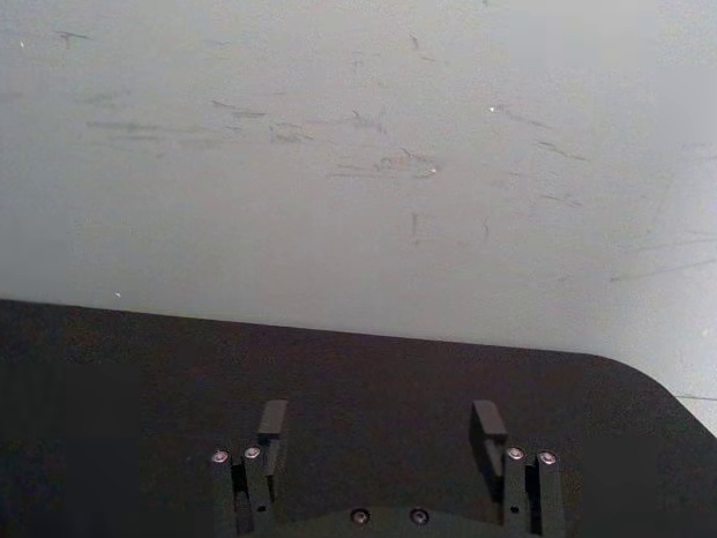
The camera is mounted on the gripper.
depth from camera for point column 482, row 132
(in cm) ~35.3 cm
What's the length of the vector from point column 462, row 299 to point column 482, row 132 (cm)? ~14.6 cm
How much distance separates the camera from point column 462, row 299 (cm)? ~41.0 cm
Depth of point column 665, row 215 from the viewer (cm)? ~37.9 cm
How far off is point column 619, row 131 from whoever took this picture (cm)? ~35.2 cm
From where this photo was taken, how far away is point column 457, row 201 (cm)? ~37.4 cm
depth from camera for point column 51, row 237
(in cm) ~38.3 cm
